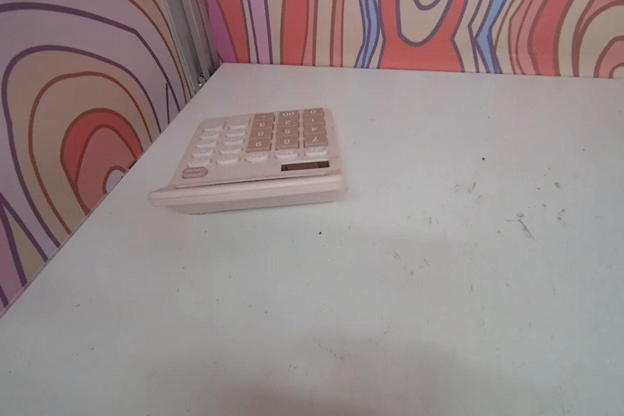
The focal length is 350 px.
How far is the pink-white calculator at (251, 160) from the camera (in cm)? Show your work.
True size ≈ 11.9 cm
Edge pixels: (177, 167), (338, 153)
Size in the image = √((338 - 177)² + (167 - 153)²) = 162 px
Depth = focal length · true size / size in the image = 350 · 11.9 / 162 = 25.7 cm
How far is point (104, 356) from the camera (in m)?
0.193
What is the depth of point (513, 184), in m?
0.254
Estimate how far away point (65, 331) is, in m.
0.205
